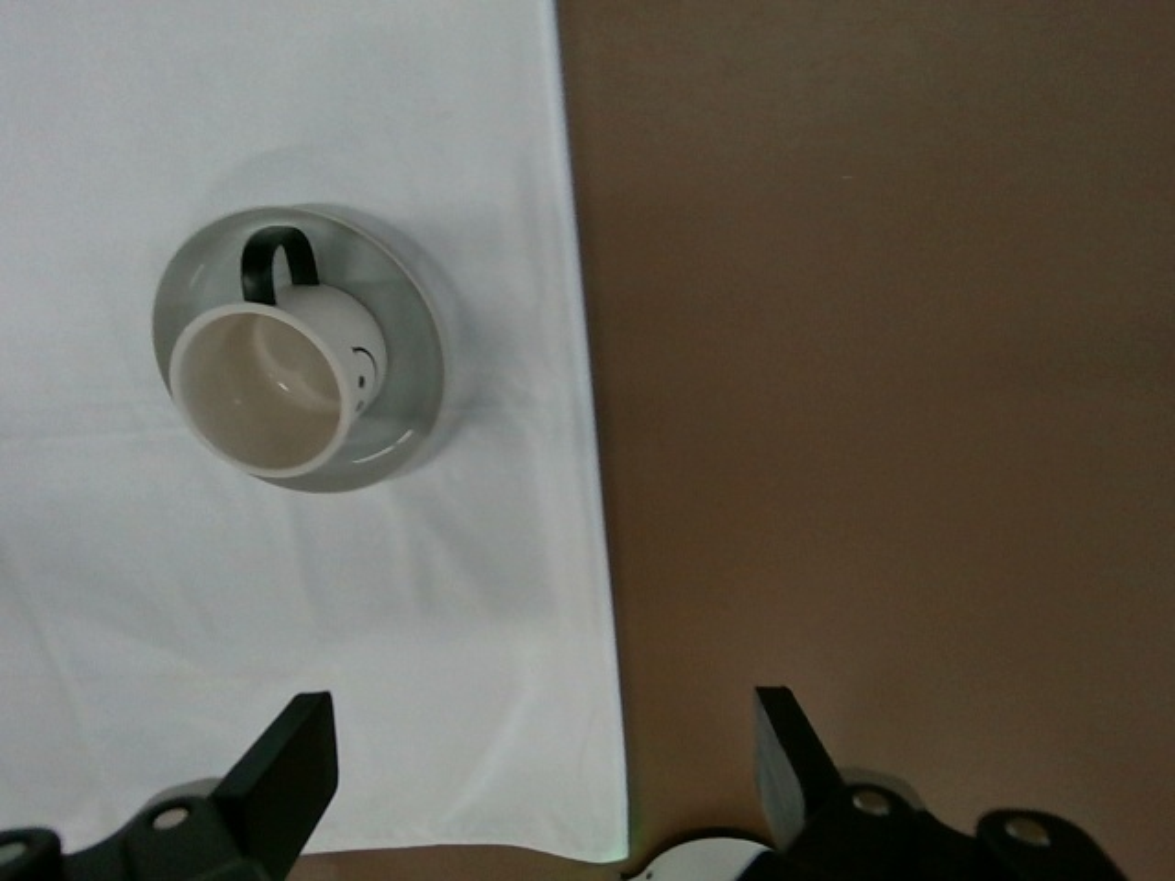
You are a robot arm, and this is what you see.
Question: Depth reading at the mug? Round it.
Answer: 45 cm

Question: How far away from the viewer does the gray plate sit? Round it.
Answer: 42 cm

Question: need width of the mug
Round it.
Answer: 9 cm

